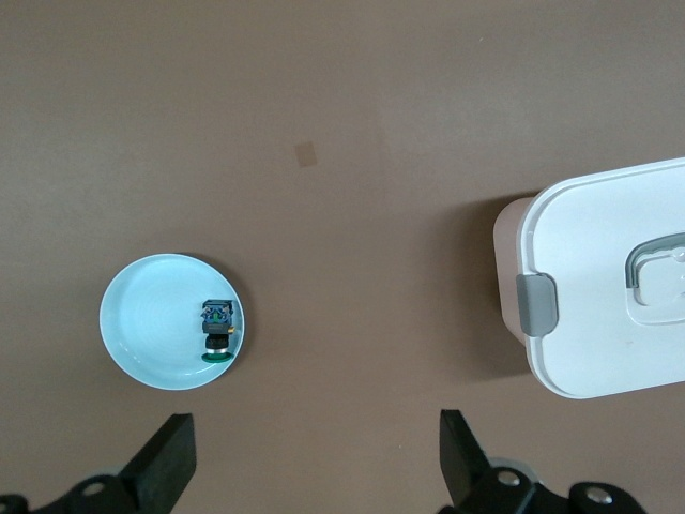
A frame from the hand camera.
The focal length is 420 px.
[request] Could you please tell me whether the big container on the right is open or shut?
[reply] The container is shut with its lid on.
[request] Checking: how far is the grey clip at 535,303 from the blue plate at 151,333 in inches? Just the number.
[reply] 18.6
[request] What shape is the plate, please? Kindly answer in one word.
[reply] Round
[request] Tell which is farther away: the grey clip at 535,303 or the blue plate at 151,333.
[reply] blue plate
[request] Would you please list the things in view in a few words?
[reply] Plate, small electronic part, lidded container, gripper fingers
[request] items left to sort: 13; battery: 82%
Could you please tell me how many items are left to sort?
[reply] 13 items
